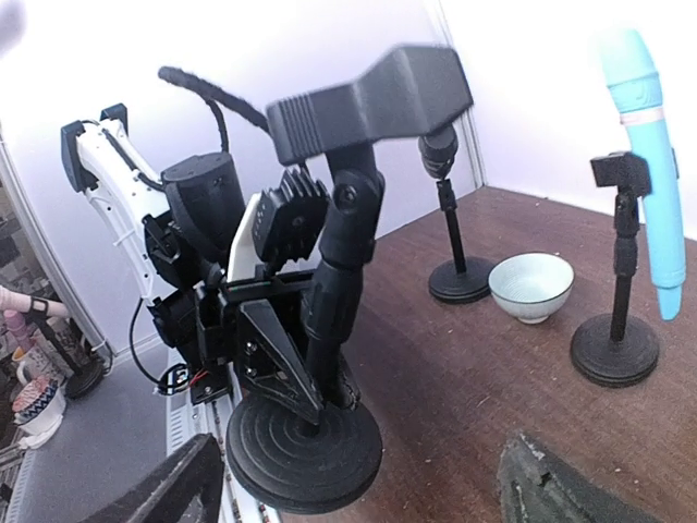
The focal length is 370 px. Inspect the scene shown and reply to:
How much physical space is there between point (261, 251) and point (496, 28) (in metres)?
0.762

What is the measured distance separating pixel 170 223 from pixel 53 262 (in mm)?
528

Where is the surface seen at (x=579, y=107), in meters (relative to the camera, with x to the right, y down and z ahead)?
(0.431, -0.289, 0.573)

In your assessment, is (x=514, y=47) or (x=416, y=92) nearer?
(x=416, y=92)

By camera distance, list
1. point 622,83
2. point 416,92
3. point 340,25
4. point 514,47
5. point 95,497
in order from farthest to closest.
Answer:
1. point 340,25
2. point 514,47
3. point 95,497
4. point 622,83
5. point 416,92

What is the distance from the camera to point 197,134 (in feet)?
2.146

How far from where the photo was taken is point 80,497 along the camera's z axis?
34.7 centimetres

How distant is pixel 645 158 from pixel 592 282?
30.0 cm

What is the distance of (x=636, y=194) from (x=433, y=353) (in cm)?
30.4

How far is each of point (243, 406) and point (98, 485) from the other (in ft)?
1.243

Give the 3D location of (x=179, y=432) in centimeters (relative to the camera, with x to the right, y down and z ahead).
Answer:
(-24.5, 24.2, 44.0)

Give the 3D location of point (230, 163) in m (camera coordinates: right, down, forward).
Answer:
(-0.092, -0.071, 0.259)

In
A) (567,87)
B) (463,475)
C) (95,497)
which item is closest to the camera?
(463,475)

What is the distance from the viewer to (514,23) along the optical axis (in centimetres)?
60.5

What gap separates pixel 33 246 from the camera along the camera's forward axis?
0.547m

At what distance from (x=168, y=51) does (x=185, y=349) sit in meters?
0.553

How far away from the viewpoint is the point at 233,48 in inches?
24.75

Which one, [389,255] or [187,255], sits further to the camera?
[389,255]

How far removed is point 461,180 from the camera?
0.936 m

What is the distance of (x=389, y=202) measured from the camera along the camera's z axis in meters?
0.867

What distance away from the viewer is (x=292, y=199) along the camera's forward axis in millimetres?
182

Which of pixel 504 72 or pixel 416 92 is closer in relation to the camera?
pixel 416 92

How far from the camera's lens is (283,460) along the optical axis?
8.28 inches
